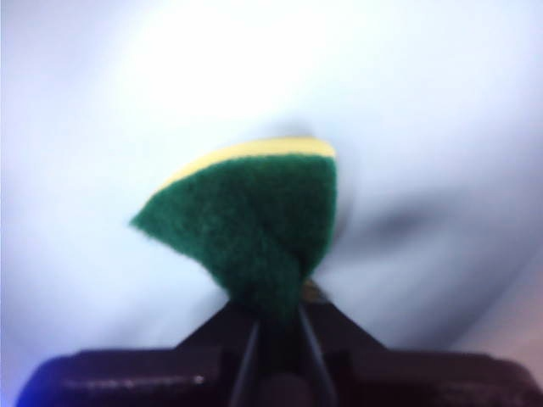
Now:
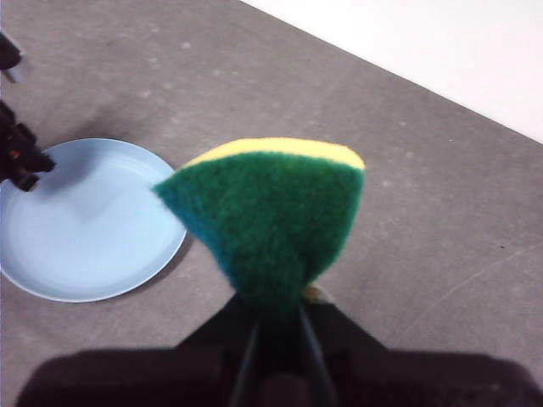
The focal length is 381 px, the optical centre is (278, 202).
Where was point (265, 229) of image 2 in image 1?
moved
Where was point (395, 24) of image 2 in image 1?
out of view
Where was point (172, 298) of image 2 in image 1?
hidden
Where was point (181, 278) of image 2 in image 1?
hidden
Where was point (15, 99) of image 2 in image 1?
out of view
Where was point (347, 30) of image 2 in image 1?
out of view
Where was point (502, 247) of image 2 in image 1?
out of view
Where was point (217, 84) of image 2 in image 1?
out of view
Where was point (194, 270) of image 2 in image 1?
hidden
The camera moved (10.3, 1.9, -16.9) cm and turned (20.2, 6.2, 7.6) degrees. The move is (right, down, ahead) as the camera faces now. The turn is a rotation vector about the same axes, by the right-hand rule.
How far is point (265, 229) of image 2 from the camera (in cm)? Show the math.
Match in image 1: it moved, so can't triangulate
Depth by eye ≈ 9.6 cm
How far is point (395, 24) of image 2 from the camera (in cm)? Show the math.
Match in image 1: out of view, so can't triangulate
Depth by eye ≈ 68.3 cm
